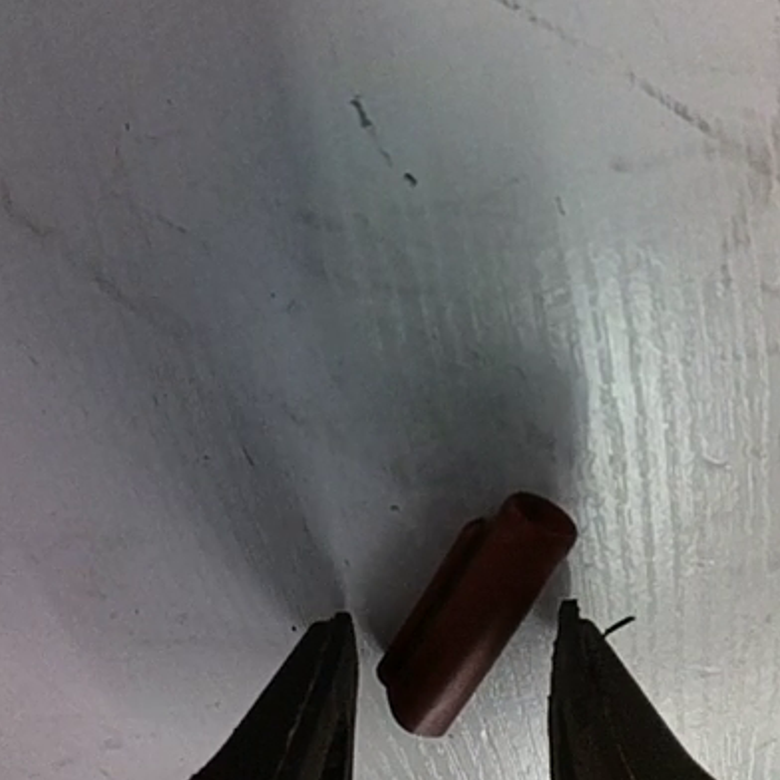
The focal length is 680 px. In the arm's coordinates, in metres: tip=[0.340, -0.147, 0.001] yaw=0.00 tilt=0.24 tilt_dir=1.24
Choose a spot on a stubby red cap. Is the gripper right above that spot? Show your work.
Stubby red cap: pixel (498, 568)
Where the gripper would land: (463, 647)
Error right in the image ≈ 0.005 m
Error up in the image ≈ 0.018 m
Image right, in the arm's axes = (cos(yaw), sin(yaw)) = (cos(0.00), sin(0.00)) = (1.000, 0.000)
Image up, in the arm's axes = (-sin(yaw), cos(yaw)) = (0.000, 1.000)
Move = error right * image right + error up * image up = 0.005 * (1.000, 0.000) + 0.018 * (0.000, 1.000) = (0.005, 0.018) m
New position = tip + move = (0.340, -0.147) + (0.005, 0.018) = (0.345, -0.129) m
Length of the move = sqrt(0.005^2 + 0.018^2) = 0.019 m
Lined up (within 0.02 m)? 0.019 < 0.02, so yes
